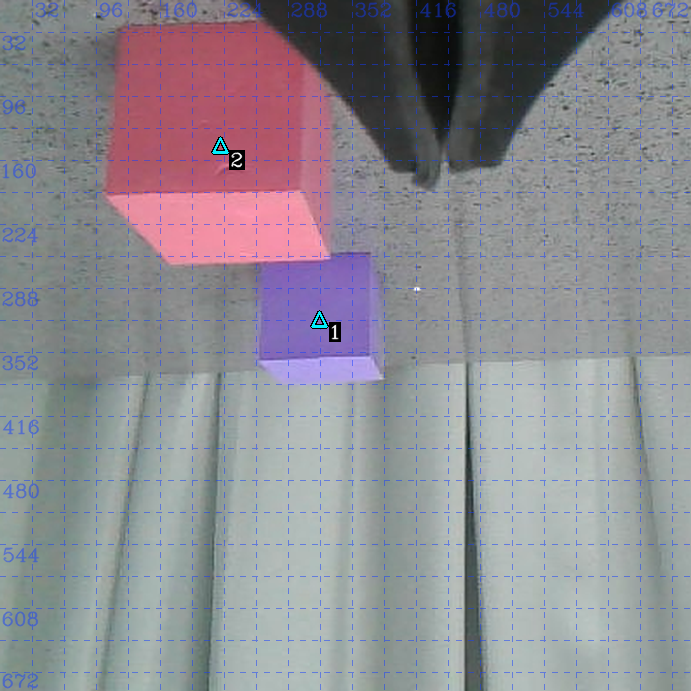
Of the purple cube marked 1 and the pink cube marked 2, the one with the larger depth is the purple cube.
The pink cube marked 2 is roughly 3.0 inches across.
